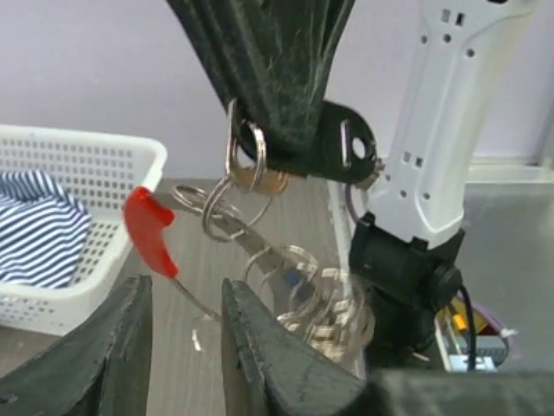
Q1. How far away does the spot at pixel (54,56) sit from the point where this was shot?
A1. 741 mm

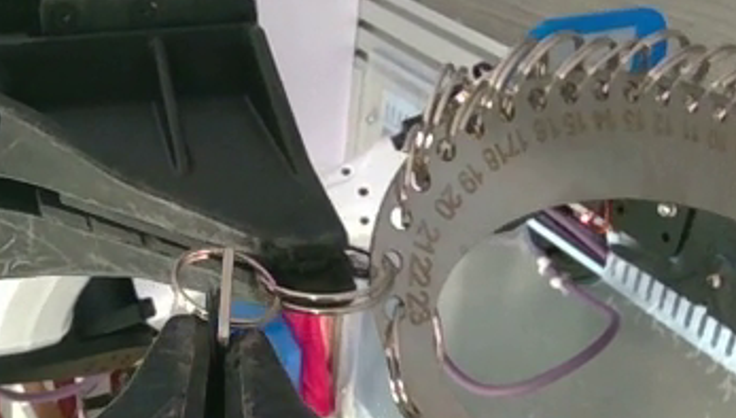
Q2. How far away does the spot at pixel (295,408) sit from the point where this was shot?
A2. 102 mm

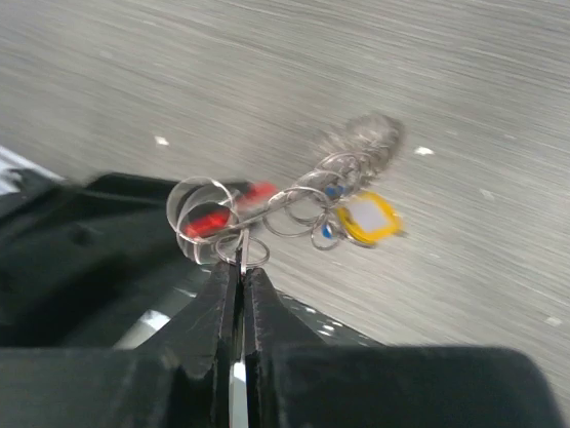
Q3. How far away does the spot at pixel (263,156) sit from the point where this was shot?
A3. 460 mm

